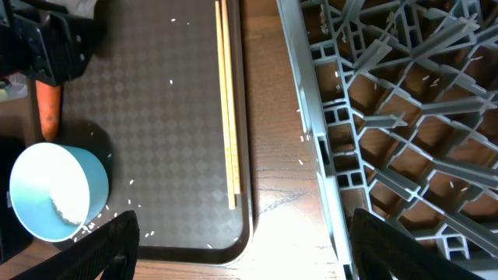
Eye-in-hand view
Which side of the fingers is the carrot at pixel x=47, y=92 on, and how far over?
260 mm to the left
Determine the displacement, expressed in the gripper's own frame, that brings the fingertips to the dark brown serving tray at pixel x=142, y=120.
132 mm to the left; 39 mm down; 226 mm forward
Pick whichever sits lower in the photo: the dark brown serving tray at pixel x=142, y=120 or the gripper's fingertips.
the gripper's fingertips
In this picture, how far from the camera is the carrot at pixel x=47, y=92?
325 mm
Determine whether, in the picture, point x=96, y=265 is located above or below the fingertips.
below
